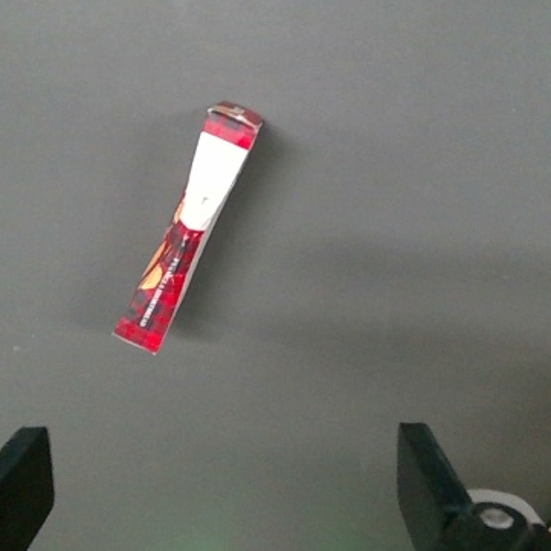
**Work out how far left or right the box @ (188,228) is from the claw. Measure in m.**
left 0.045

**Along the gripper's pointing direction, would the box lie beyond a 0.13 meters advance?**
yes

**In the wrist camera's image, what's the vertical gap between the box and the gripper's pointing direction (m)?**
up 0.012

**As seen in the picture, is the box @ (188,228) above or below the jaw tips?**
above

